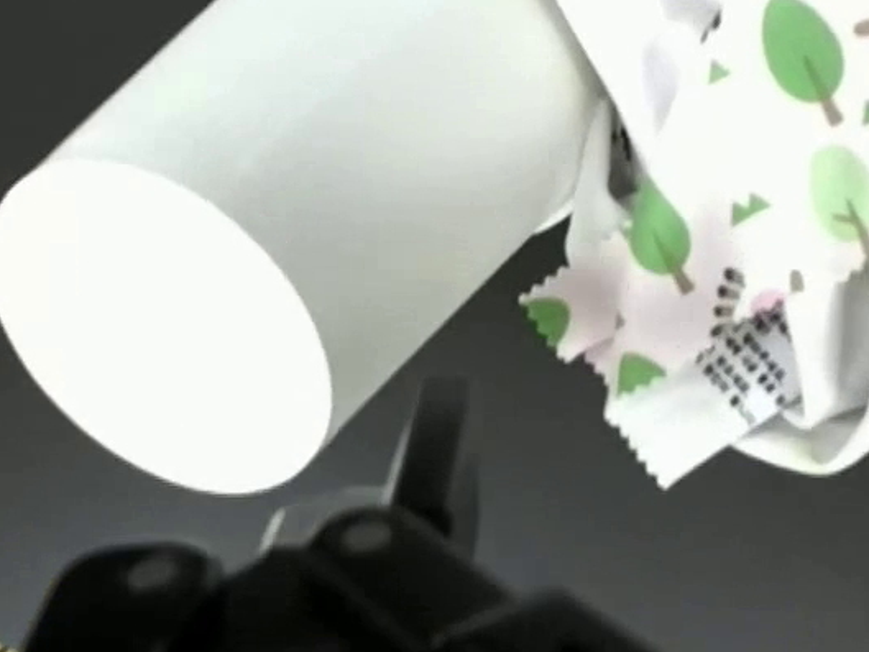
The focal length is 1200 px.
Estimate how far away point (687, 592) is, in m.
0.342
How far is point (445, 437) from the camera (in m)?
0.138
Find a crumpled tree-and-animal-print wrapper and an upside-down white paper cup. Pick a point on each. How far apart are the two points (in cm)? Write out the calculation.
Crumpled tree-and-animal-print wrapper: at (838, 86), depth ≈ 22.3 cm
Upside-down white paper cup: at (344, 102), depth ≈ 21.2 cm
Gap in the image plane ≈ 8.9 cm
Depth gap = 22.3 − 21.2 = 1.1 cm
Distance = √(gap in the image plane² + depth gap²) = √(8.9² + 1.1²) = 9.0 cm
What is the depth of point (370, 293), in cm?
20.4
